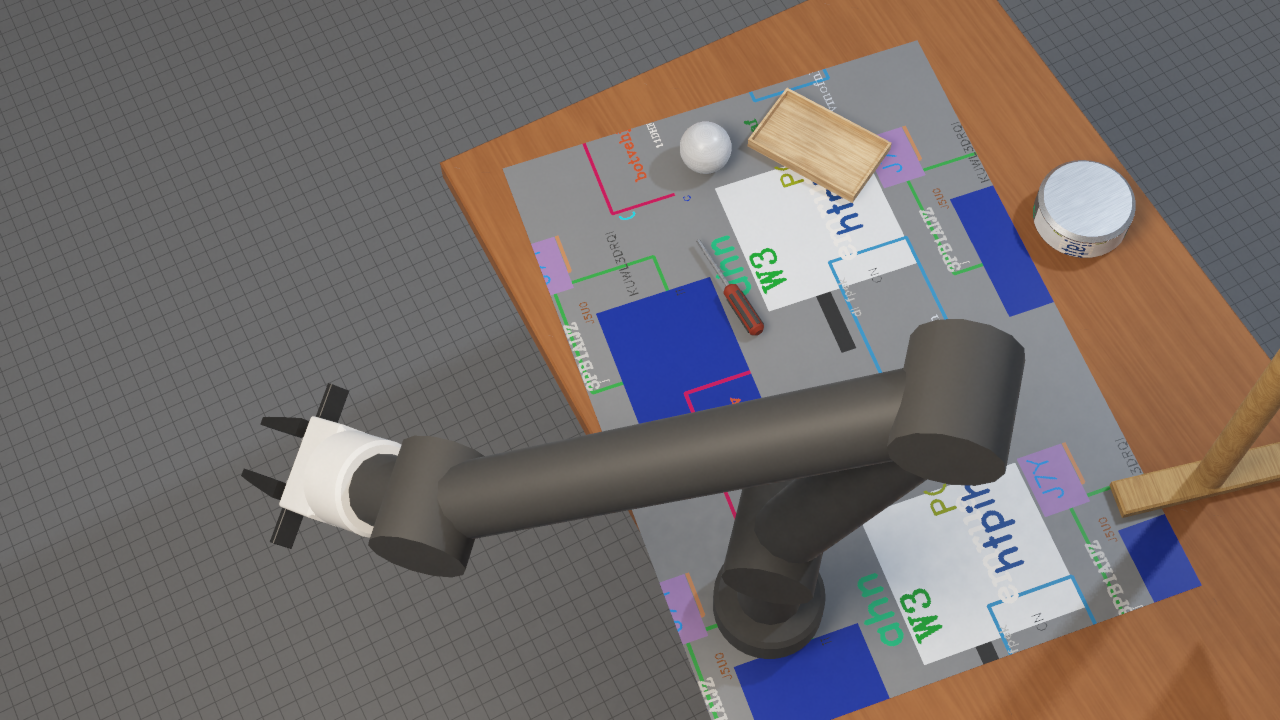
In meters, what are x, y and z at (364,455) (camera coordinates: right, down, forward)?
(-0.192, 0.066, 1.224)

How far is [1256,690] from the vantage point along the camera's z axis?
54.58 inches

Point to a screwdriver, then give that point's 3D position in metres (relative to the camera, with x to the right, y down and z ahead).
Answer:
(737, 300), at (0.085, -0.052, 1.529)

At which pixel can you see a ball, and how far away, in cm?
[705, 147], 156.5 cm

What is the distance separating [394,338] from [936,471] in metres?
1.468

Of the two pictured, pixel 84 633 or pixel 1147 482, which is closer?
pixel 1147 482

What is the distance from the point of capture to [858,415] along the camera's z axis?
3.325 feet

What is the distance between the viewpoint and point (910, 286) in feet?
5.081

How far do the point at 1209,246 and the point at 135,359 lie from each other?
1.478 meters

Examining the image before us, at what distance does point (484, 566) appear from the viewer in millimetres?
2245

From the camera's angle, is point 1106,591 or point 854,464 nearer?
point 854,464

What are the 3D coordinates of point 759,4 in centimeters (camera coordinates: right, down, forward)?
(17.8, -53.0, 262.4)

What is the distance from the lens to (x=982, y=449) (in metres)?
0.973

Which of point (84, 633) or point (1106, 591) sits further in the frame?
point (84, 633)

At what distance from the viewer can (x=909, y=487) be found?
1.079 metres

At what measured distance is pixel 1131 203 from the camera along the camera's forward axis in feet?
5.059

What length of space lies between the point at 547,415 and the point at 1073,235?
96.5 cm

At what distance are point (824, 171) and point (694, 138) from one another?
126mm

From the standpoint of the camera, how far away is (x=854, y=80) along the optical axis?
1645mm
